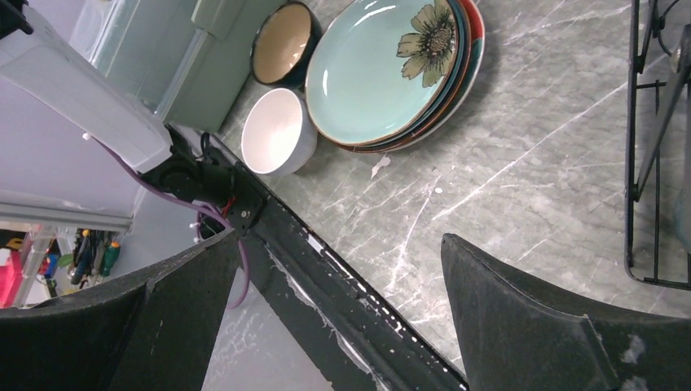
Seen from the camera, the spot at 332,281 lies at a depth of 44 cm.
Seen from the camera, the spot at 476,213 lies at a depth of 35 cm.
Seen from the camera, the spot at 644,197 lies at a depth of 28 cm.
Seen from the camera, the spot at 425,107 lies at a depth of 35 cm.
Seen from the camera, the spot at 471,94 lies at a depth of 38 cm.
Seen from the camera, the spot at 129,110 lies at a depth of 41 cm.
